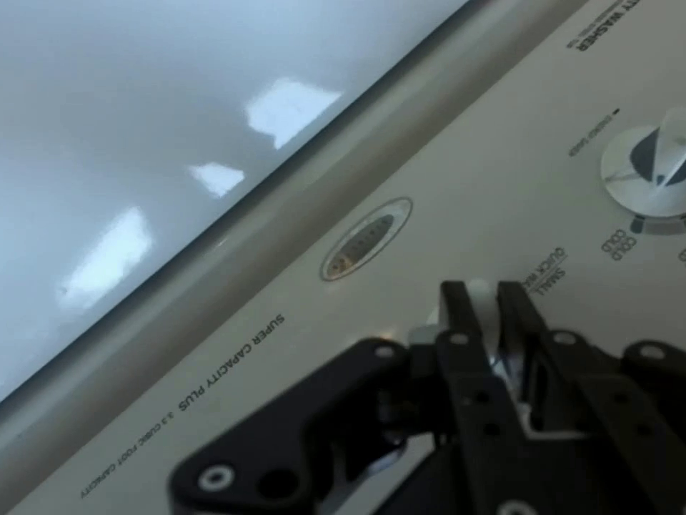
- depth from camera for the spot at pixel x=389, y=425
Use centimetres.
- 12.1 cm.
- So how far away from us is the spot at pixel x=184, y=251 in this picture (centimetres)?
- 23.5 cm.
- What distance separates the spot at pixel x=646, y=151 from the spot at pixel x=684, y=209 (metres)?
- 0.025 m.
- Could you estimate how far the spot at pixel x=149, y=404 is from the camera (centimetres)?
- 21.5 cm.
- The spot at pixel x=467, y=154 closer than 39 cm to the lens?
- Yes.
